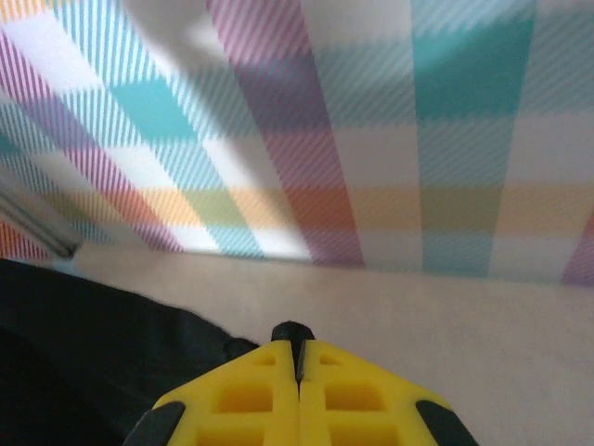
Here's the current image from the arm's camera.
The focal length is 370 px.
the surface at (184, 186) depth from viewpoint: 547 mm
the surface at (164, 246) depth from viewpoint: 719 mm
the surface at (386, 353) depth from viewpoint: 476 mm
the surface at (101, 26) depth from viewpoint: 370 mm
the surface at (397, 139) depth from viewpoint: 384 mm
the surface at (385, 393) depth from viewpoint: 66 mm
